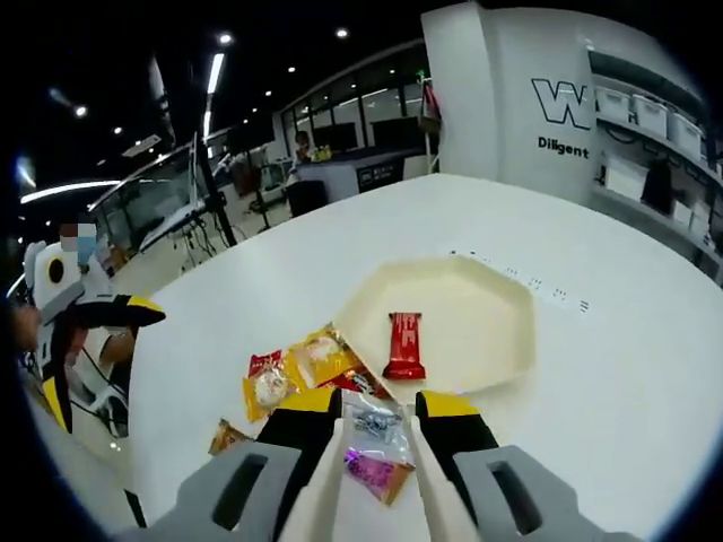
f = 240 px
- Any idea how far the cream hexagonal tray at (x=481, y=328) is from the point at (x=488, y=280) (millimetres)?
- 71 millimetres
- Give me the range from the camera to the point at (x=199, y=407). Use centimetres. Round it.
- 19 centimetres
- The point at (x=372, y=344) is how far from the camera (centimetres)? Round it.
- 24 centimetres
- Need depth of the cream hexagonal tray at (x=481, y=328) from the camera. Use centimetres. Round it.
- 24 centimetres
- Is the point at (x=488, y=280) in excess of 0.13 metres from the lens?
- Yes
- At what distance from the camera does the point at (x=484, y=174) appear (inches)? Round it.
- 80 inches
